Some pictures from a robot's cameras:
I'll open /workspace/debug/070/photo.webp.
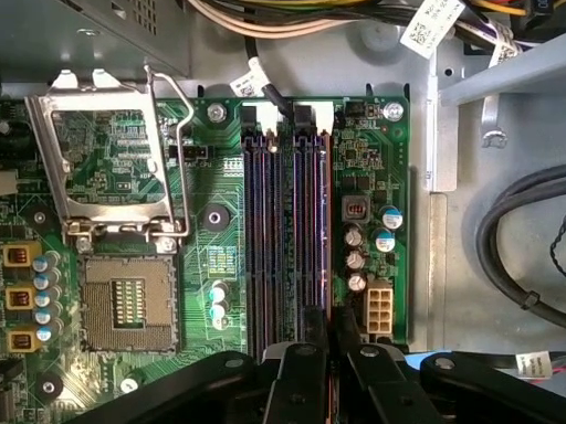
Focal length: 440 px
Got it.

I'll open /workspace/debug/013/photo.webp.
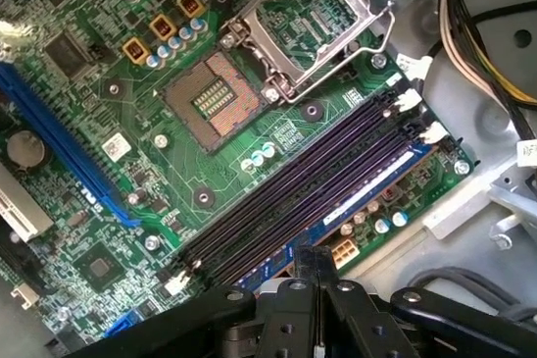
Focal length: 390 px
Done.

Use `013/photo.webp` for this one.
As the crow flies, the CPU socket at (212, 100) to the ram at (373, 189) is 3.7 inches.
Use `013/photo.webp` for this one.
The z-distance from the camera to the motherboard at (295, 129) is 8.1 inches.
